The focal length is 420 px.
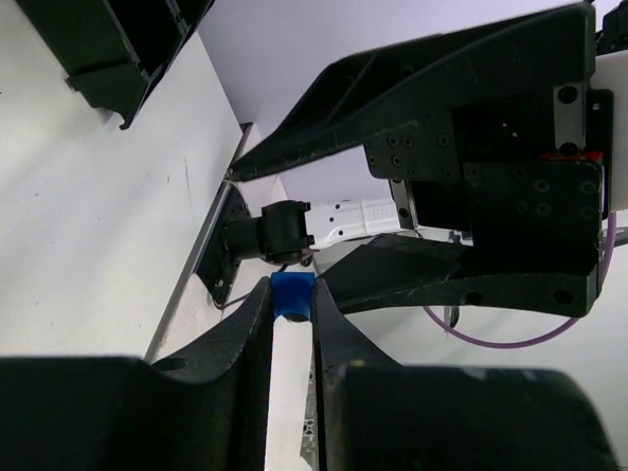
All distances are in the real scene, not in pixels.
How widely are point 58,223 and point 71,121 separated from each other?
0.336 feet

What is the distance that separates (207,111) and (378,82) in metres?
0.541

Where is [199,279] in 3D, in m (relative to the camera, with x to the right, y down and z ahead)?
(-0.154, 0.060, 0.556)

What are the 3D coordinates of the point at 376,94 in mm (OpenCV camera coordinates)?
(25, -57, 167)

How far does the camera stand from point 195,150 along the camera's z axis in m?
0.605

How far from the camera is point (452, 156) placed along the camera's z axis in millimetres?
178

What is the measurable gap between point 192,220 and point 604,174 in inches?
19.79

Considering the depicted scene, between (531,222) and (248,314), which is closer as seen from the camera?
(248,314)

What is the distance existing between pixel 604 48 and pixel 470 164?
0.081 metres

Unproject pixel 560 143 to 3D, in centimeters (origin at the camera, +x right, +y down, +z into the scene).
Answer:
(9.1, -3.4, 15.2)

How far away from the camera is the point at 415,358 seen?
58.20 inches

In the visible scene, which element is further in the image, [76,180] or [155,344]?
[155,344]

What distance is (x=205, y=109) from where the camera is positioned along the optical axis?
656mm

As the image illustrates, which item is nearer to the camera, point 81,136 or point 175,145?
point 81,136

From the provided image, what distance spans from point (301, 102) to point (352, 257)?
0.077 meters

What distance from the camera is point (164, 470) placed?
0.150 ft

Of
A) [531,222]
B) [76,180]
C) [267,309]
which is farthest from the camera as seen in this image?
[76,180]

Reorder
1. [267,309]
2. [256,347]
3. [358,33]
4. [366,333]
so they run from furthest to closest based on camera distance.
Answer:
[366,333] → [358,33] → [267,309] → [256,347]

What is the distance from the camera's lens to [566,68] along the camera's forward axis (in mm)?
123

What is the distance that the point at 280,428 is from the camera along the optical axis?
76.5cm

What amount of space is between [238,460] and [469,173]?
0.146m

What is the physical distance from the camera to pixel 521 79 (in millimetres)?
130

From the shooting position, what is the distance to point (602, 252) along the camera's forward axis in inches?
6.34
